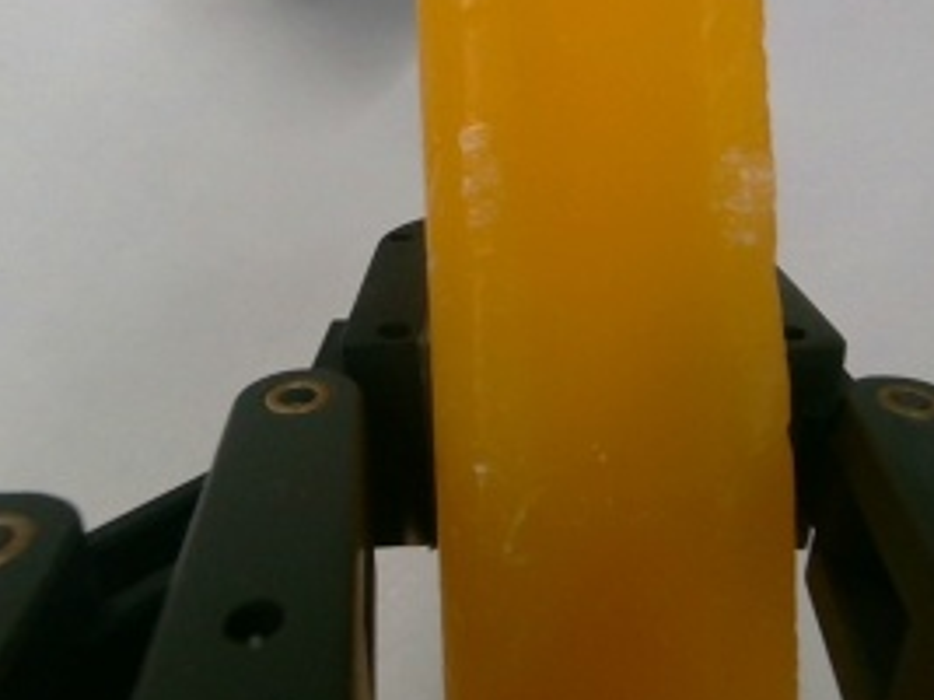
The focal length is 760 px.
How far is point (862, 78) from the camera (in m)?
0.224
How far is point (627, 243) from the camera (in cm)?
7.4
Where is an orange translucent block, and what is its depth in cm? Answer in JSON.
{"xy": [610, 379], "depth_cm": 7.4}
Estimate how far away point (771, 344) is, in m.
0.076
